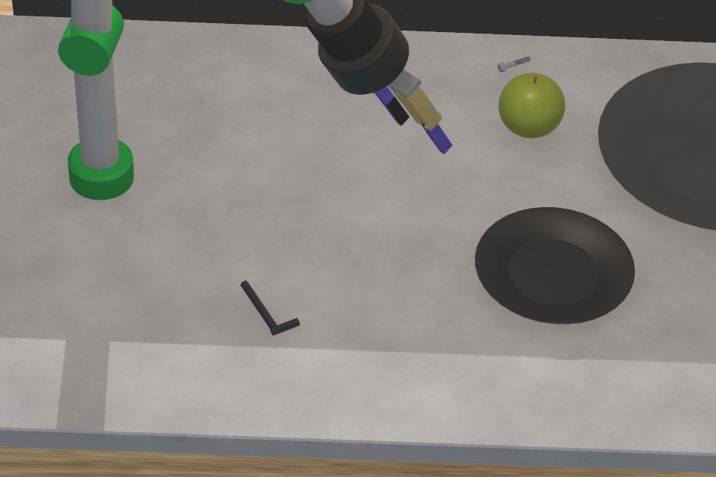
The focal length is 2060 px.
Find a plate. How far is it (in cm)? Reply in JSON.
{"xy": [554, 265], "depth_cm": 211.2}
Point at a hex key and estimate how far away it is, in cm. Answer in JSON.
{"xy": [266, 314], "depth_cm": 204.7}
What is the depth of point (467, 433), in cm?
196.2
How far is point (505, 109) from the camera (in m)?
2.22
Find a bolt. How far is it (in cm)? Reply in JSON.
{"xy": [512, 63], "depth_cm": 232.2}
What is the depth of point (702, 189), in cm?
219.7
